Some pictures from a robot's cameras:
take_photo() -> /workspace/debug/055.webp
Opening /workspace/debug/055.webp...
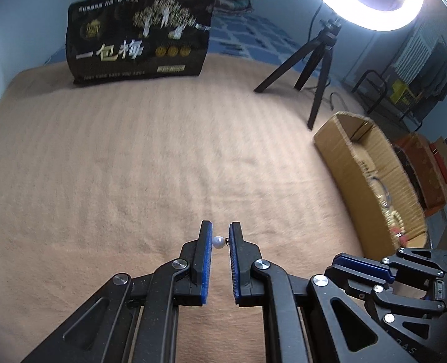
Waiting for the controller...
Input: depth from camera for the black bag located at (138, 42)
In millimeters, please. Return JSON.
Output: {"result_mm": 212}
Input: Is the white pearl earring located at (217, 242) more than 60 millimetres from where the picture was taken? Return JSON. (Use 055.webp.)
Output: {"result": true}
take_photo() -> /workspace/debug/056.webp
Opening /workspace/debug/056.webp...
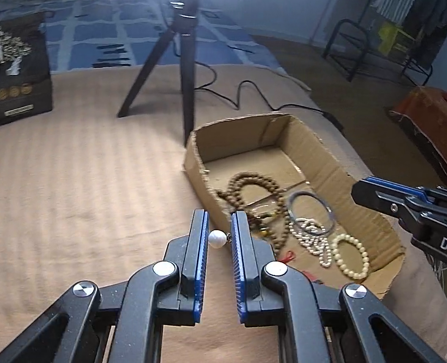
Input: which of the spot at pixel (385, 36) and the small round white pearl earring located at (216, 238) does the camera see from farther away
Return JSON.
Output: {"result": "spot at pixel (385, 36)"}
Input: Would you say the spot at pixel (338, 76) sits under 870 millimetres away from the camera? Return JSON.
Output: {"result": false}
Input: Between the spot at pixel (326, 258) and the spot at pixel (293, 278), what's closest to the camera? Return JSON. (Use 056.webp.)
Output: {"result": "spot at pixel (293, 278)"}
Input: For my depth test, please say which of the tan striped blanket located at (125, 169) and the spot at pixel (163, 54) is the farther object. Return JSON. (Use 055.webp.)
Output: {"result": "spot at pixel (163, 54)"}
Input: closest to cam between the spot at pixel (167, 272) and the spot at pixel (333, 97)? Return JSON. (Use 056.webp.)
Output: {"result": "spot at pixel (167, 272)"}
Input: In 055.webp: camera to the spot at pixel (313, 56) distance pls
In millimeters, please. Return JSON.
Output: {"result_mm": 275}
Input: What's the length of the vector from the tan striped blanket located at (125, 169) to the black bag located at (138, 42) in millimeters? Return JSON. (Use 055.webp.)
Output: {"result_mm": 203}
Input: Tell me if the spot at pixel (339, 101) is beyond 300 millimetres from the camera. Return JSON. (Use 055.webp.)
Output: {"result": true}
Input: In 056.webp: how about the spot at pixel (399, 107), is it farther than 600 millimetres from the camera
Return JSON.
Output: {"result": true}
